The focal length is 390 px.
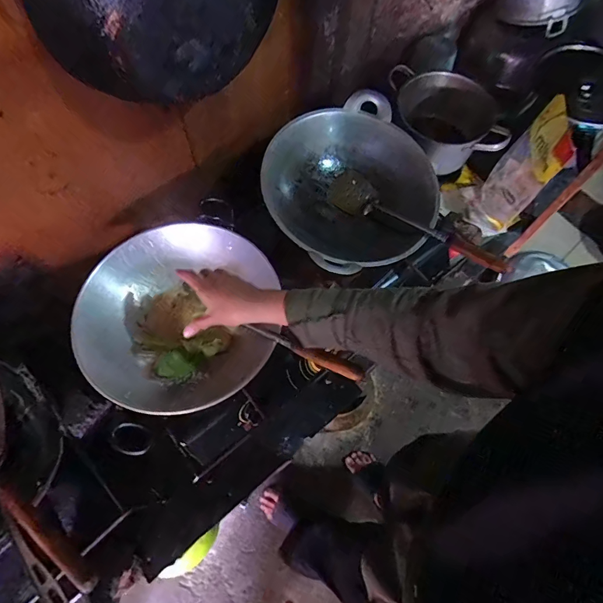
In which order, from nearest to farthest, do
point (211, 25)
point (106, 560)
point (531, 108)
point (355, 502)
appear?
point (211, 25) → point (106, 560) → point (531, 108) → point (355, 502)

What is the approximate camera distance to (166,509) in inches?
29.86

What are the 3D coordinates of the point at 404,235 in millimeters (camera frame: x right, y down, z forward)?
(213, -137, 801)

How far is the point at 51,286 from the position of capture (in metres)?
0.73

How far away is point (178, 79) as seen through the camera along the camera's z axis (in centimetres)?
50.2

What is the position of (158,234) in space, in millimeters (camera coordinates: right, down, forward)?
(-270, -126, 732)

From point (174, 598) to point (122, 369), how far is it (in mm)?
983

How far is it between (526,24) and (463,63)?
0.560ft

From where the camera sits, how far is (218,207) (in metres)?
0.75

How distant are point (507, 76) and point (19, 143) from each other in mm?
1213

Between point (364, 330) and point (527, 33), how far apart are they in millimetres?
1110

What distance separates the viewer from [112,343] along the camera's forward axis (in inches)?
26.25

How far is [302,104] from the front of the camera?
90.9cm

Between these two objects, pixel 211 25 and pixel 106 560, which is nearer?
pixel 211 25

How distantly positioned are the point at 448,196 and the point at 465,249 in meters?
0.35

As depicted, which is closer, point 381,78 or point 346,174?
point 346,174

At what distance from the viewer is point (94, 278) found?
67.4 cm

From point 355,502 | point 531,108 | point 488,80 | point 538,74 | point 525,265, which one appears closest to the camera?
point 531,108

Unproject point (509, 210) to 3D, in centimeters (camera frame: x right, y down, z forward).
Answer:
(51.4, -22.5, 95.2)

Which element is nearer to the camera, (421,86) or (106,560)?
(106,560)

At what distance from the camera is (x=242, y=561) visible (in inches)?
49.06

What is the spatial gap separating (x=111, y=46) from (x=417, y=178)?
1.998 ft

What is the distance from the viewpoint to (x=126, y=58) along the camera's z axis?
455 millimetres
